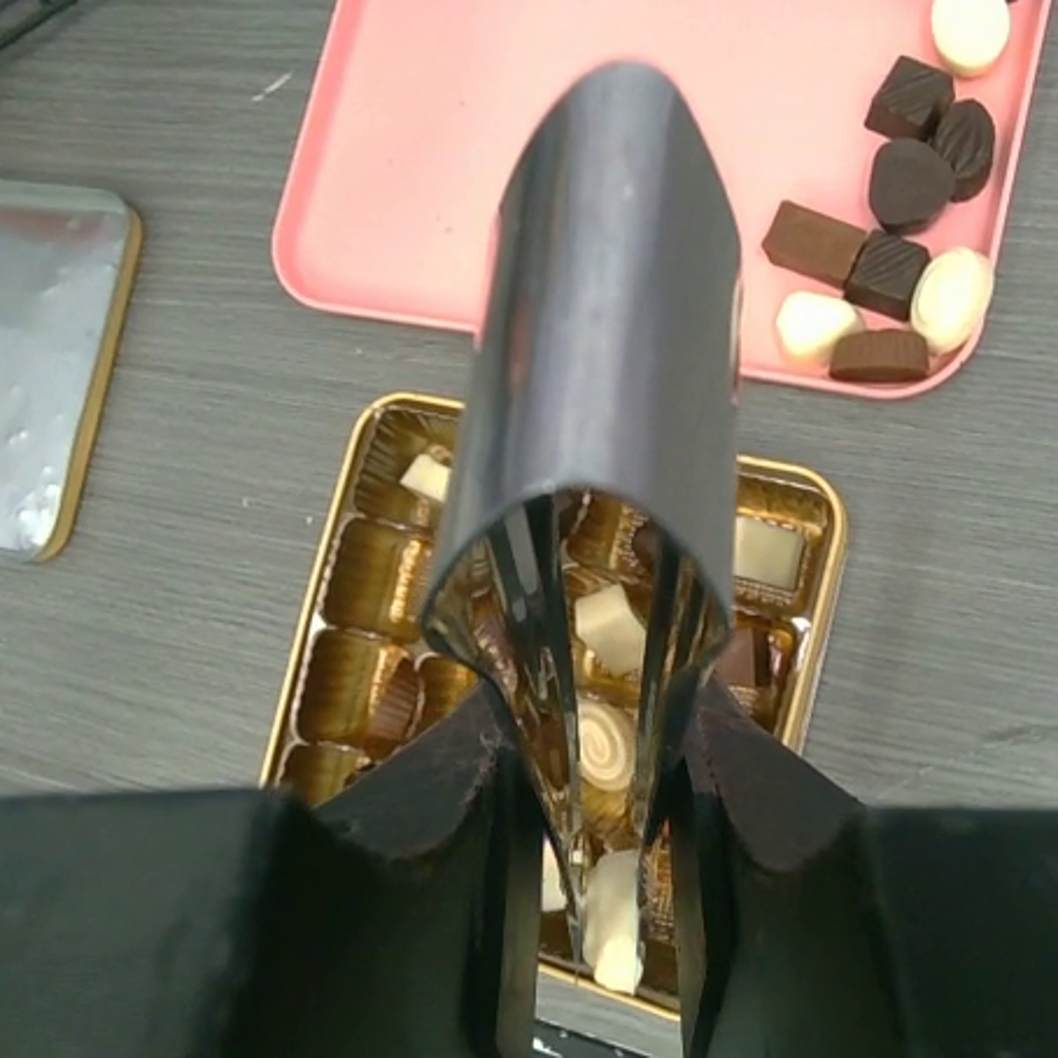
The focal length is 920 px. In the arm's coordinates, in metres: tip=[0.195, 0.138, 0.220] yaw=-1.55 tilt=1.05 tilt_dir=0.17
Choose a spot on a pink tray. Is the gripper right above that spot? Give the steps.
Pink tray: pixel (429, 99)
Where the gripper would land: (763, 689)
Error right in the image ~ -0.143 m
Error up in the image ~ 0.263 m
Image right, in the arm's axes = (cos(yaw), sin(yaw)) = (cos(-1.55), sin(-1.55)) = (0.021, -1.000)
Image up, in the arm's axes = (-sin(yaw), cos(yaw)) = (1.000, 0.021)
Move = error right * image right + error up * image up = -0.143 * (0.021, -1.000) + 0.263 * (1.000, 0.021) = (0.260, 0.149) m
Goal = tip + move = (0.195, 0.138) + (0.260, 0.149) = (0.455, 0.287) m
Distance to move = sqrt(0.260**2 + 0.149**2) = 0.300 m
Lined up (within 0.02 m)? 0.300 >= 0.02, so no
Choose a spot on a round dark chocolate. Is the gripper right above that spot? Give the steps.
Round dark chocolate: pixel (912, 185)
Where the gripper would land: (763, 689)
Error right in the image ~ 0.062 m
Error up in the image ~ 0.185 m
Image right, in the arm's axes = (cos(yaw), sin(yaw)) = (cos(-1.55), sin(-1.55)) = (0.021, -1.000)
Image up, in the arm's axes = (-sin(yaw), cos(yaw)) = (1.000, 0.021)
Move = error right * image right + error up * image up = 0.062 * (0.021, -1.000) + 0.185 * (1.000, 0.021) = (0.186, -0.058) m
Goal = tip + move = (0.195, 0.138) + (0.186, -0.058) = (0.381, 0.080) m
Distance to move = sqrt(0.186**2 + (-0.058)**2) = 0.195 m
Lined up (within 0.02 m)? 0.195 >= 0.02, so no
